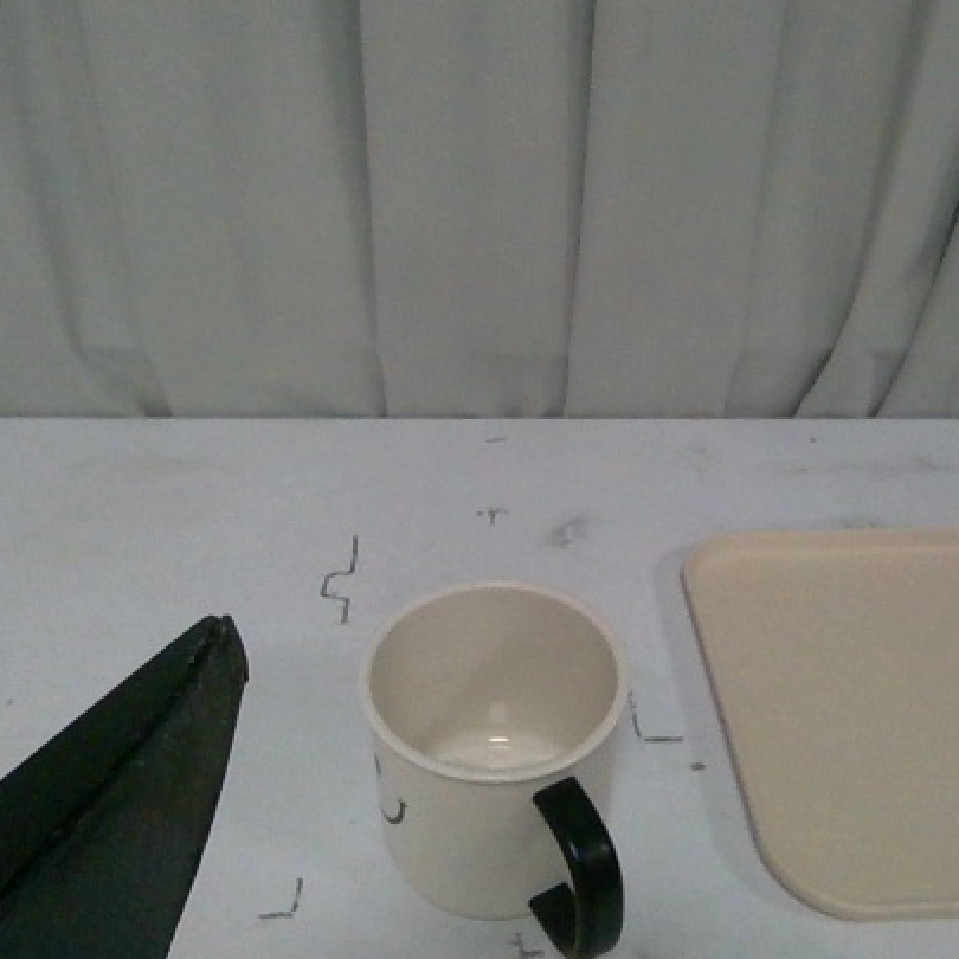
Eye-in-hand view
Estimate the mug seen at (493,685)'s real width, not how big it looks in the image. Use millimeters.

76

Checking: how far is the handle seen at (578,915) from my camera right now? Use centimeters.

27.1

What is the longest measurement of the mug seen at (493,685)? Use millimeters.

116

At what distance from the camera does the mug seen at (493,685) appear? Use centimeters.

39.0

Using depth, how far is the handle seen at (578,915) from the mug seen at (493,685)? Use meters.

0.127

